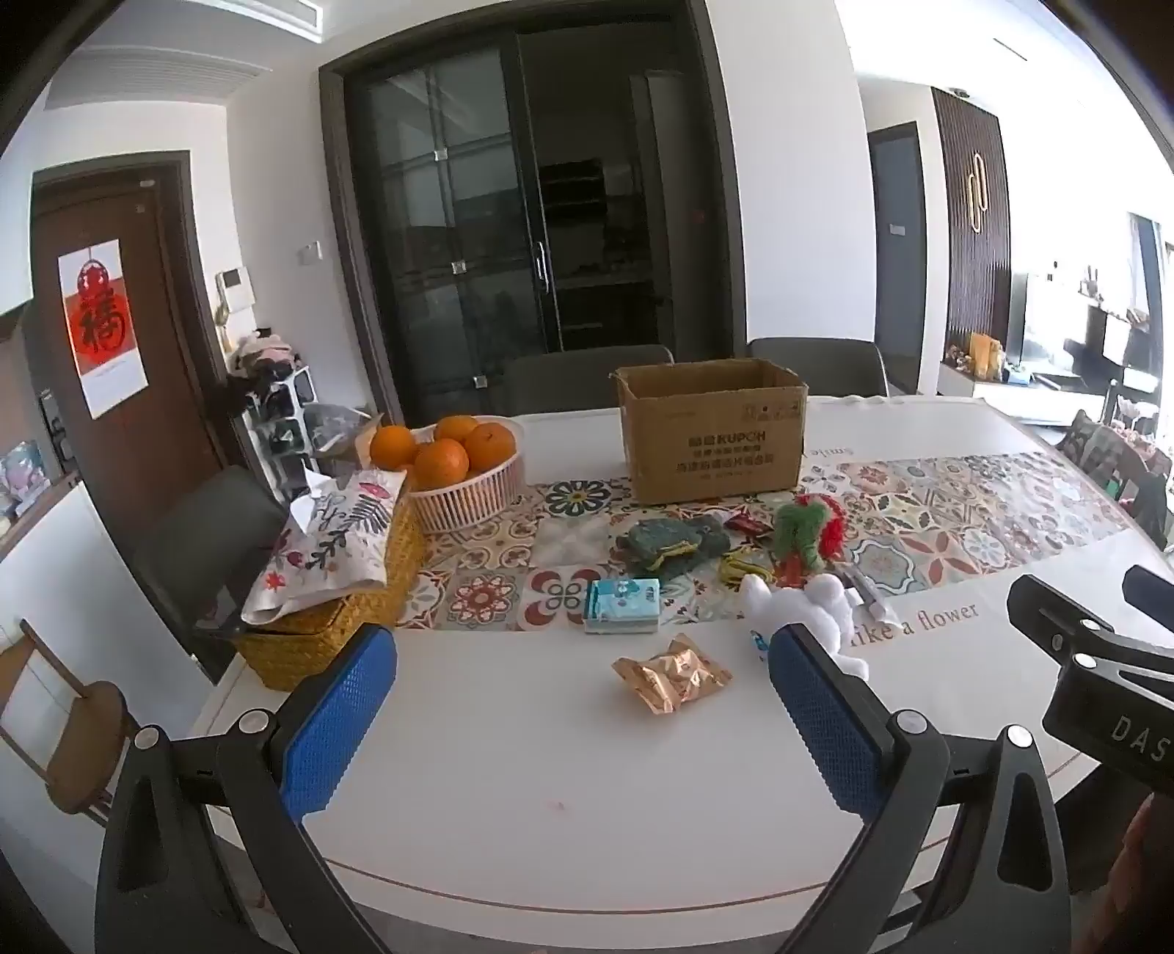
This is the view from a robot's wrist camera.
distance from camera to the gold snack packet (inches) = 13.4
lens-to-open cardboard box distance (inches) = 21.2
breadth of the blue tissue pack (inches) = 2.9
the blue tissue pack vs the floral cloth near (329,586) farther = blue tissue pack
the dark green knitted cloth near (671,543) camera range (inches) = 18.8
